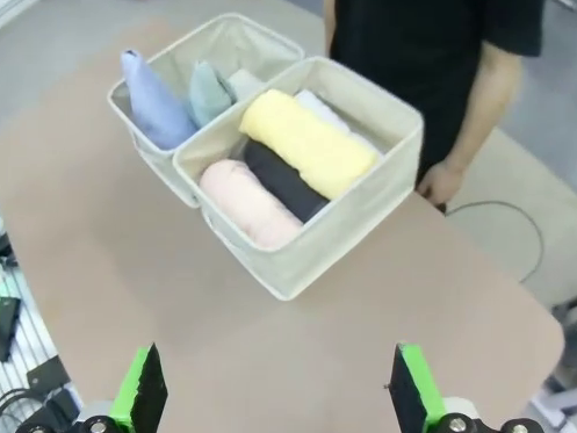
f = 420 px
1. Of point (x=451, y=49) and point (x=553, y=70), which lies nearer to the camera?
point (x=451, y=49)
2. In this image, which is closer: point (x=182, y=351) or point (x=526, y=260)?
point (x=182, y=351)
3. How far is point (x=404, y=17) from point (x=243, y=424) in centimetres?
63.6
